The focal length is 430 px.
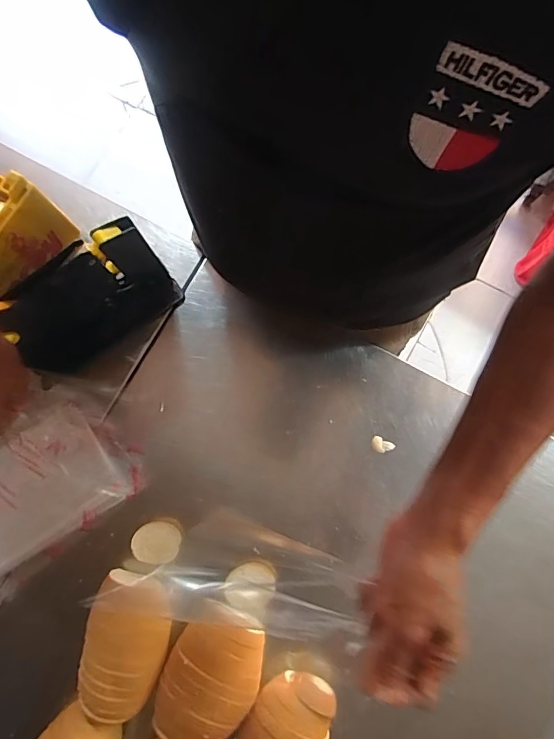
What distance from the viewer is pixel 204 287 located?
22.10 inches

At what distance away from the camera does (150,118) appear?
4.813 feet

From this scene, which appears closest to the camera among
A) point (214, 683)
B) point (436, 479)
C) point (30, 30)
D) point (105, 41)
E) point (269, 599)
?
point (436, 479)

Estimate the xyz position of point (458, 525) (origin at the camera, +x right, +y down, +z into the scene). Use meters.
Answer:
(0.126, 0.108, 0.295)

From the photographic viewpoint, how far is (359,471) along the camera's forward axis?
51.7 centimetres

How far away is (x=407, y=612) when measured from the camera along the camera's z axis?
29.1cm

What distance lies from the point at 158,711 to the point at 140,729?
0.275 ft

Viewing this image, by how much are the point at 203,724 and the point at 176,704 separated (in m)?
0.033

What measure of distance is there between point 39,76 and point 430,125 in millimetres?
1446

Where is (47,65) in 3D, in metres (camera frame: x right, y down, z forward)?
(-0.649, -0.860, 1.204)

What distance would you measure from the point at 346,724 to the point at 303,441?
31.9 centimetres

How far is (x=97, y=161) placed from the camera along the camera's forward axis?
1.398 meters

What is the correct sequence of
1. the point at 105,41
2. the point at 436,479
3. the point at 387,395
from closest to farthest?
the point at 436,479 < the point at 387,395 < the point at 105,41

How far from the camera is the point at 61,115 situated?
4.174 ft

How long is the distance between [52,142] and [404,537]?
1.463m

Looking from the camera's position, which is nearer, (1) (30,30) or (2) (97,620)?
(2) (97,620)

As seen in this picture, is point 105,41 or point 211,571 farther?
point 105,41

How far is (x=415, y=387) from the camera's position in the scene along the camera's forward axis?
1.757 ft

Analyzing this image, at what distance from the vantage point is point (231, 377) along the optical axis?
1.808ft

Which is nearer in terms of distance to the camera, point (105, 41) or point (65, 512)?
point (65, 512)

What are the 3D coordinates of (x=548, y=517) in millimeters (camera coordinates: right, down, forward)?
(339, 184, 532)

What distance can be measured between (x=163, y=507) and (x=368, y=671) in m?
0.297

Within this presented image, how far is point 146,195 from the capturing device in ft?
4.994
